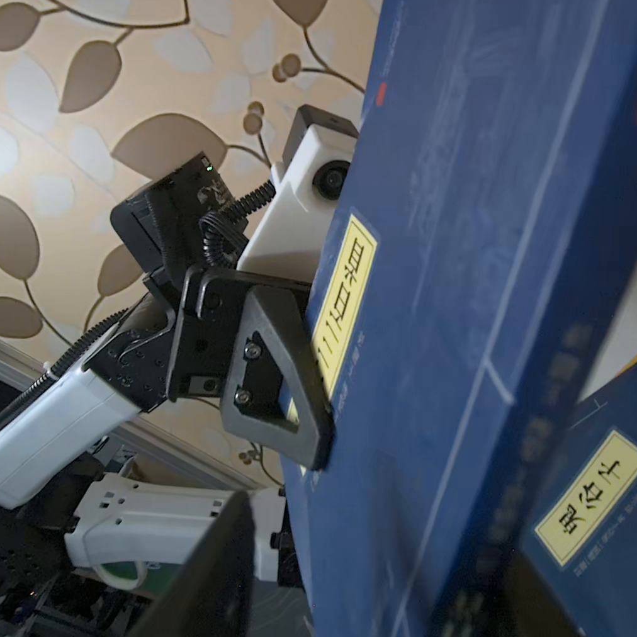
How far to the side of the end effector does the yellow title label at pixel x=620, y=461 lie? Probably 18.8 cm right.
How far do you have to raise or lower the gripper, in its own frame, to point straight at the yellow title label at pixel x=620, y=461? It's 15.3 cm down in the gripper's frame.
